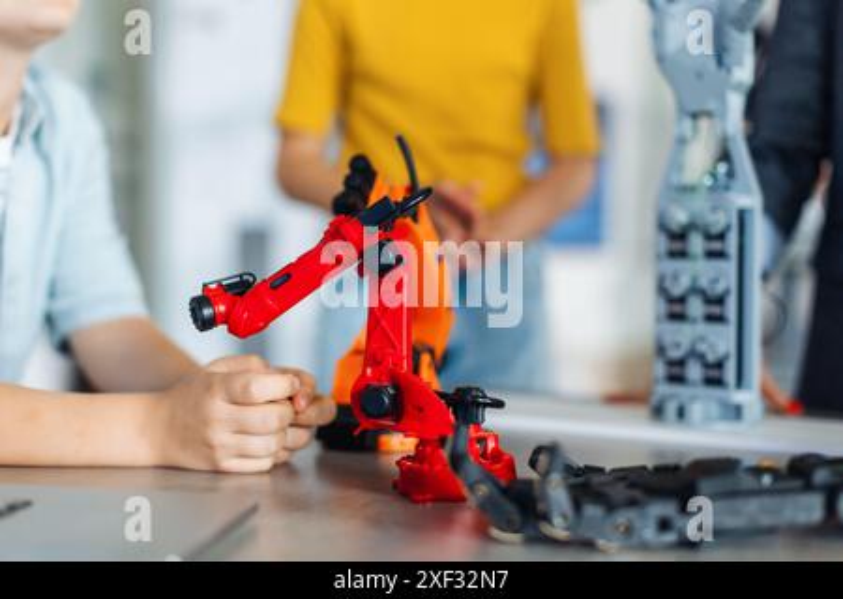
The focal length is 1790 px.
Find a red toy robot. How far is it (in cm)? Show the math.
Position in the image: (384, 337)
Endpoints: (325, 233), (463, 498)
Apparent size = √((463 - 325)² + (498 - 233)²) = 299 px
Actual size ≈ 18.0 cm
Depth = focal length · actual size / apparent size = 1790 · 18.0 / 299 = 107.8 cm
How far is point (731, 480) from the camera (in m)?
0.94
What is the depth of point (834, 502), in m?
0.96
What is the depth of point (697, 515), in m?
0.95
